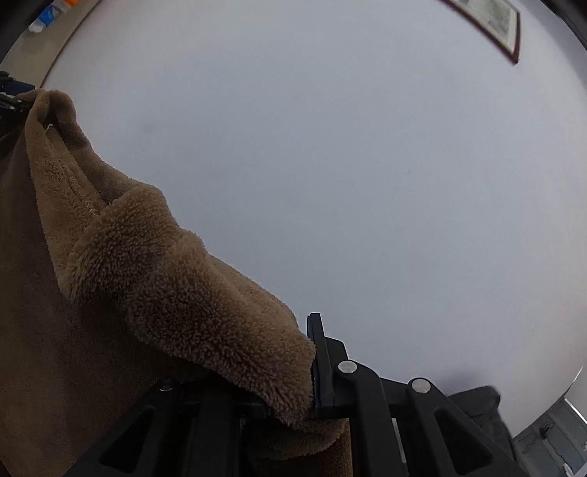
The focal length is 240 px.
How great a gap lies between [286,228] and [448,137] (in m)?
0.455

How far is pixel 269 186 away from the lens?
476 millimetres

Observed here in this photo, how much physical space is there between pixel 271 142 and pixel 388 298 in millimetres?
435

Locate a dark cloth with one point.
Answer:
[482, 407]

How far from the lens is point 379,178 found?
0.479 meters

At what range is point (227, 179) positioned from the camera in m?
0.469

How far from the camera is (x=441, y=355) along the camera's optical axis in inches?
21.96

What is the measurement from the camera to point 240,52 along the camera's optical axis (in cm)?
42.2

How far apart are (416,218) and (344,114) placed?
279 mm

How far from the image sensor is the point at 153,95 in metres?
0.426

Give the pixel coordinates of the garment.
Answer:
(169, 278)

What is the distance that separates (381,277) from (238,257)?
0.318 m

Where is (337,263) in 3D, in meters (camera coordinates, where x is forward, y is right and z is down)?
(0.508, 0.094, 0.053)

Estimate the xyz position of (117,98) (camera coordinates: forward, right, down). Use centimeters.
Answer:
(41.8, -45.1, -37.0)

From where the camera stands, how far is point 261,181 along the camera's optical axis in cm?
47.3

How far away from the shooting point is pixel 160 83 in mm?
422
